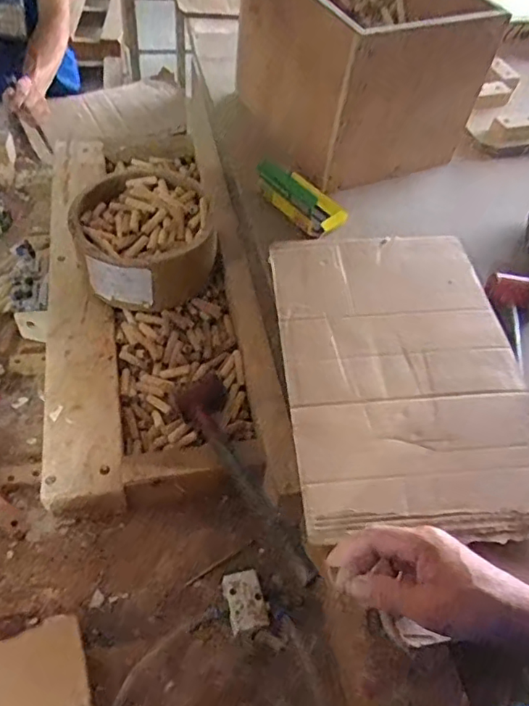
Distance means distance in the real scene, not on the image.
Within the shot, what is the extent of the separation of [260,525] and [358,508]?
210 mm

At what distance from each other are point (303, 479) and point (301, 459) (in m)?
0.023

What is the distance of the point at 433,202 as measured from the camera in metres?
0.978

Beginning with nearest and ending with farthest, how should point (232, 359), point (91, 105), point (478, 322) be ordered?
point (478, 322)
point (232, 359)
point (91, 105)

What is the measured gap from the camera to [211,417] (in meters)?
0.769

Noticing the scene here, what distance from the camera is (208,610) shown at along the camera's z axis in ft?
2.174

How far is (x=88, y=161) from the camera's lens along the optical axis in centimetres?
120.2

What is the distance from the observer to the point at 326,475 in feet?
1.950

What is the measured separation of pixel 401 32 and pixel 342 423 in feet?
1.679

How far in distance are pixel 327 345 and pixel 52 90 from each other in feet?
3.750

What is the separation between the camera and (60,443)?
0.735 metres

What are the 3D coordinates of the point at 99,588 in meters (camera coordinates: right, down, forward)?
(-0.200, 0.287, 0.678)

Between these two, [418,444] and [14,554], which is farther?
[14,554]

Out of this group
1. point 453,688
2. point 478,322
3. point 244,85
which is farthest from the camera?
point 244,85

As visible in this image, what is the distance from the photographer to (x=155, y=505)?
2.414 ft

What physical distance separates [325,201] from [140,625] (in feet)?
2.080

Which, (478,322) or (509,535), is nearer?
(509,535)

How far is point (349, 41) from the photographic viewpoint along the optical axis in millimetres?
813

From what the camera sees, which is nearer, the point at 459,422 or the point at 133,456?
the point at 459,422

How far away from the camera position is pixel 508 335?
0.712 meters

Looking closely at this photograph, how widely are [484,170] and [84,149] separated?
793 mm

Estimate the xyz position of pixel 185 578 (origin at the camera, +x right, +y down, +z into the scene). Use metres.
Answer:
(-0.099, 0.281, 0.696)

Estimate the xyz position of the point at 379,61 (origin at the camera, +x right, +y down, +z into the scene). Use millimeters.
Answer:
(168, -426, 859)
